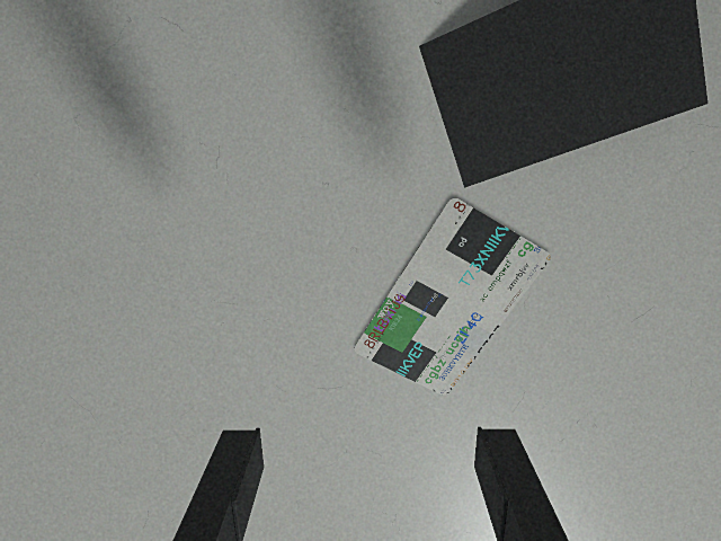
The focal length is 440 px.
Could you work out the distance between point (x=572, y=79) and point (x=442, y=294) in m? 0.099 meters
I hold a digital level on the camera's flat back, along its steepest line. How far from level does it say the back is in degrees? 20°
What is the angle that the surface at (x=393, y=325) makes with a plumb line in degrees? 90°
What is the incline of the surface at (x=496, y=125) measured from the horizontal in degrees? 11°
